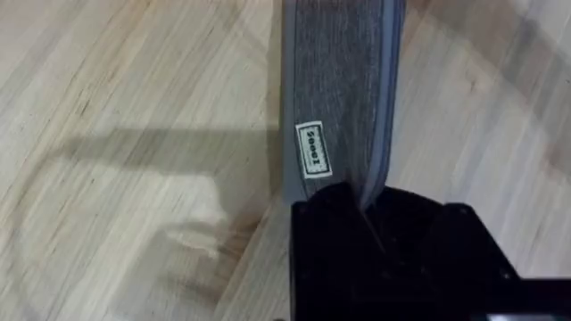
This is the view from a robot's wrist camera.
Prompt: Work out whether point x=486, y=188 or point x=233, y=56 is the more distant one.
Response: point x=486, y=188

Prompt: At what distance from the camera does point x=353, y=94 appear? (in centimetres)
Response: 18.2 centimeters

Prompt: closest to cam between point x=521, y=247 and point x=249, y=109?
Response: point x=249, y=109

Prompt: Depth check: is point x=355, y=37 in front of point x=28, y=19 from the camera's point of view?
Response: yes

Prompt: How far off is point x=521, y=247 from point x=28, y=19? (in centimetres)
Response: 44.5 centimeters

